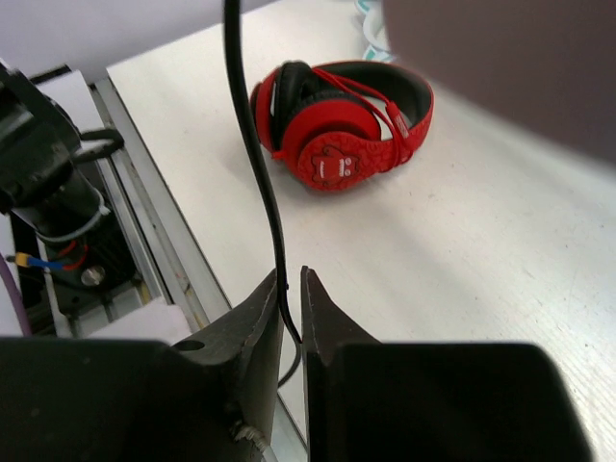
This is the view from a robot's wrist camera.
- In the actual world, pixel (264, 378) is how far from pixel (231, 288)? In mm, please.
- 221 millimeters
- What's the distance from my viewpoint to pixel (376, 241)? In mm, please.
- 326 millimeters
- So how far away from us is pixel (45, 301) in this picture? In mm, please.
- 324 millimeters
- From where the camera sits, does pixel (231, 288) lie nearer than pixel (264, 378)? Answer yes or no.
- No
- What distance is pixel (404, 182) from the camera at? In mm, please.
- 360 millimeters
- Need depth of pixel (115, 231) from the camera. In mm, please.
- 355 millimeters
